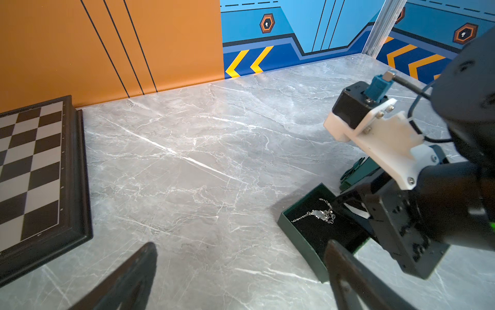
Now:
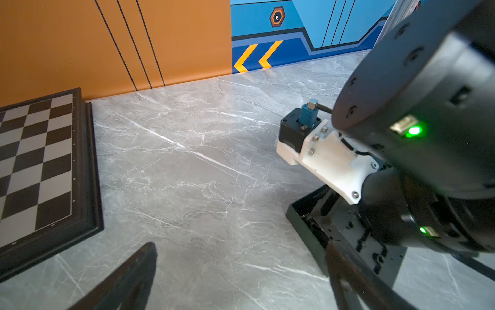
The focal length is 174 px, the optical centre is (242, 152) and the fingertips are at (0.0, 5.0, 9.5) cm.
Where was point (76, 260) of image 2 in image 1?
[64, 270]
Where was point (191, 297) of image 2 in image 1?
[180, 304]
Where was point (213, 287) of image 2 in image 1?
[203, 292]
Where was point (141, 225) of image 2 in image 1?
[131, 233]
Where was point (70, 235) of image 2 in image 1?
[58, 245]
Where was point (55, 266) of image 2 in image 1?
[41, 277]
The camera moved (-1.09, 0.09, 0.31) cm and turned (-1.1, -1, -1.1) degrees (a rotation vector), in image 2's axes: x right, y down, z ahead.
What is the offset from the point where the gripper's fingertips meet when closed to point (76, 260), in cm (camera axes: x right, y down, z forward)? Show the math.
Match in image 1: (64, 270)
Lens distortion: small
Without the rotation = (64, 270) rotated by (1.1, 1, 1.1) degrees = (70, 260)
Disparity in x = 70 - 76 = -6 px, too small to triangulate
Depth: about 21.3 cm
Right of the camera: about -20.3 cm
Down from the camera: about 12.5 cm
Offset = (right, down, depth) - fingertips = (-20.3, 12.5, 21.3) - (0.0, 5.0, 9.5) = (-20.3, 7.5, 11.8) cm
Between the fingers? no
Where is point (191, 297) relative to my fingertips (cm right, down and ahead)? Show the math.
Match in image 1: (180, 304)
Lens distortion: small
Without the rotation = (180, 304) rotated by (1.1, 1, 1.1) degrees = (182, 296)
Disparity in x = 182 - 191 = -9 px, too small to triangulate
Depth: about 19.3 cm
Right of the camera: about -5.7 cm
Down from the camera: about 15.2 cm
Offset = (right, down, depth) - fingertips = (-5.7, 15.2, 19.3) - (0.0, 5.0, 9.5) = (-5.7, 10.2, 9.8) cm
Between the fingers? no
